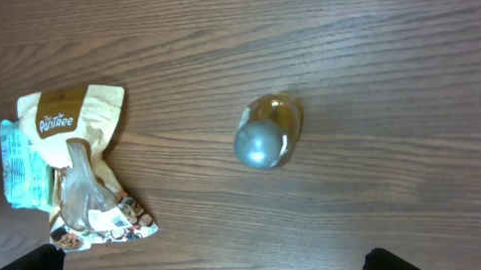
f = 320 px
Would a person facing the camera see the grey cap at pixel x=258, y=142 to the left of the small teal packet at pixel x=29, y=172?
yes
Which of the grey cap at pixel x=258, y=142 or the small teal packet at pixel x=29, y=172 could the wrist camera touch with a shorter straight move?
the grey cap
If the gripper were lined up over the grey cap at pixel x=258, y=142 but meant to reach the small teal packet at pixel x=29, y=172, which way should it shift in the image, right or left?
left
